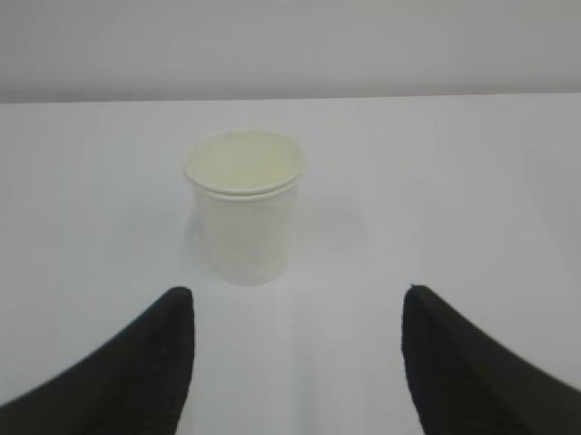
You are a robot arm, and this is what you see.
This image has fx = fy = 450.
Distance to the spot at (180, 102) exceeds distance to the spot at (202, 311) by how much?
23.4 cm

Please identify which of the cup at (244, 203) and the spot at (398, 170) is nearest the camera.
The cup at (244, 203)

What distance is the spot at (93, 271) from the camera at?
30.9 cm

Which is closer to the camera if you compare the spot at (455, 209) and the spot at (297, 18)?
The spot at (455, 209)

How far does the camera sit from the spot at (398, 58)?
53.4 cm

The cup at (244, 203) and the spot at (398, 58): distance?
36.8 cm

